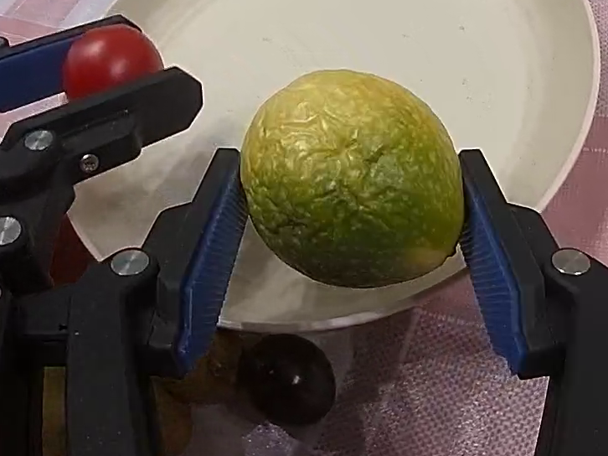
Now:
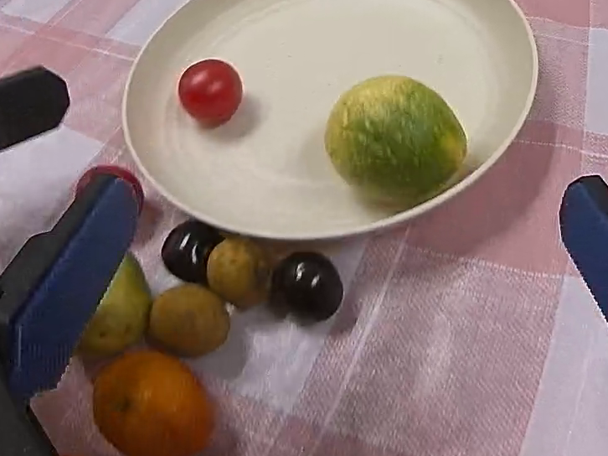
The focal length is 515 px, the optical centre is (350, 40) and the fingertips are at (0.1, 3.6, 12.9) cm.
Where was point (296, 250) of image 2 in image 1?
[267, 337]
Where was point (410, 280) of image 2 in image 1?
[429, 362]
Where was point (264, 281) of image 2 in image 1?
[227, 376]
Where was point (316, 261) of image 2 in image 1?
[296, 351]
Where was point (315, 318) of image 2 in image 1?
[298, 423]
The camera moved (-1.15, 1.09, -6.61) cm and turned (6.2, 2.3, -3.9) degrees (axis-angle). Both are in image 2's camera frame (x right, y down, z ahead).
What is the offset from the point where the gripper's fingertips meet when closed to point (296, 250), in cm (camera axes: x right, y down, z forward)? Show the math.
In image 1: (267, 337)
Lens distortion: too large to triangulate
Depth by eye ≈ 18.2 cm
Right of the camera ≈ -2.0 cm
Down from the camera ≈ 7.9 cm
Offset = (right, down, depth) − fingertips = (-2.0, 7.9, 18.2) − (0.1, 3.6, 12.9) = (-2.1, 4.3, 5.3) cm
Is that point where the fingertips would close? no
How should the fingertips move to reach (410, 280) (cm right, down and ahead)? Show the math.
In image 1: (429, 362)
Lens distortion: too large to triangulate
Depth by eye ≈ 17.4 cm
Right of the camera ≈ 2.2 cm
Down from the camera ≈ 8.8 cm
Offset = (right, down, depth) − fingertips = (2.2, 8.8, 17.4) − (0.1, 3.6, 12.9) = (2.1, 5.2, 4.5) cm
Is that point where the fingertips would close? no
